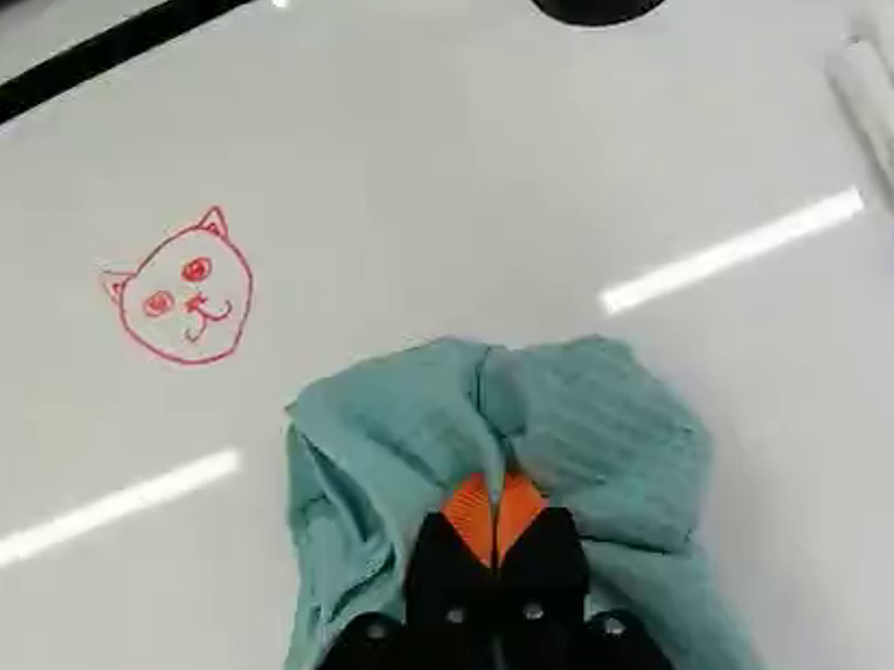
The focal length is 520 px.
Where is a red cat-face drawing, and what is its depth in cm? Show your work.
Location: (183, 304)
Opposite edges: (127, 328), (247, 268)
Apparent span = √((247 − 127)² + (328 − 268)²) = 134 px
Physical span ≈ 7.1 cm
Distance = focal length × physical span ÷ apparent span = 520 × 7.1 ÷ 134 = 27.6 cm
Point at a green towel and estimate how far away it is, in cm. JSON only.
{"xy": [387, 434], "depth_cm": 19.4}
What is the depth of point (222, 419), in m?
0.251
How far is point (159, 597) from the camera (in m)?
0.231
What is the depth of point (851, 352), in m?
0.219
